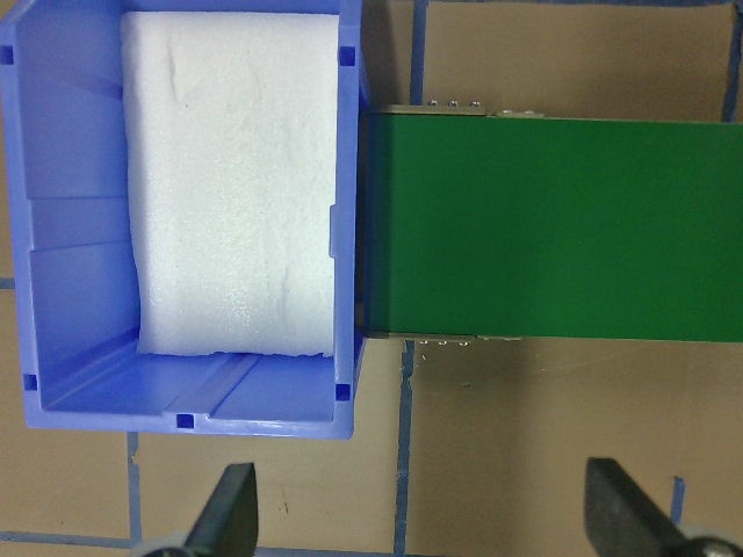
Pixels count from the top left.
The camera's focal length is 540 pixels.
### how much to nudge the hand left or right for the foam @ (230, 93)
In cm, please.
Left by 11.9 centimetres

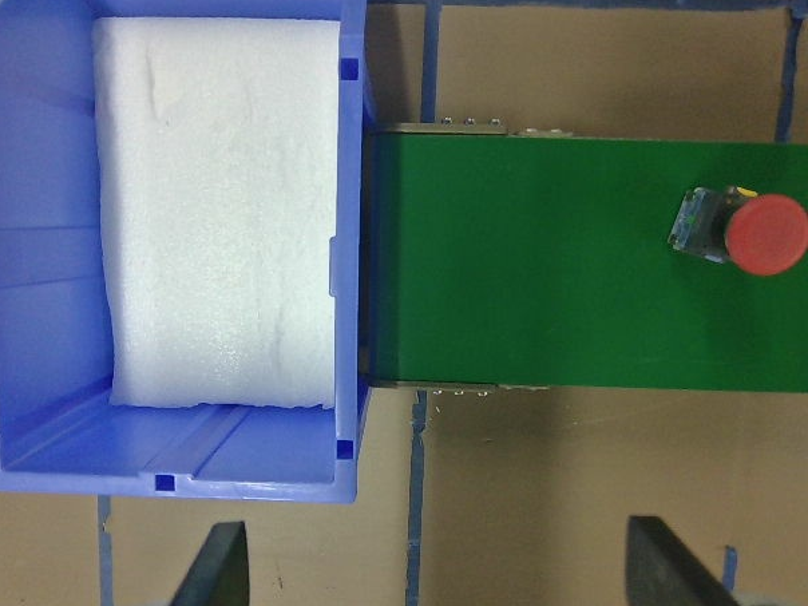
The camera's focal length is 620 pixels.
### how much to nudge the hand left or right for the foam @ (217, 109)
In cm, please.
Left by 12.0 centimetres

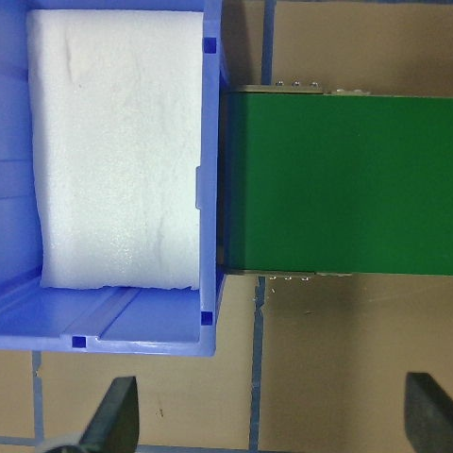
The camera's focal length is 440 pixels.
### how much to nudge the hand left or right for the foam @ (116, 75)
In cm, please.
Left by 11.9 centimetres

